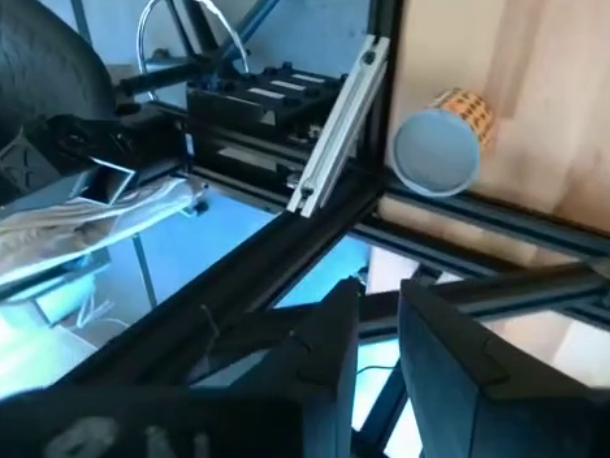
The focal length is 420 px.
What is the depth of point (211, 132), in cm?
45.2
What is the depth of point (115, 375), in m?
0.18
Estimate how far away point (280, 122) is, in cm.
42.5
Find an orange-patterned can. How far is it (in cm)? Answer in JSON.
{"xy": [441, 143], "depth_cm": 29.7}
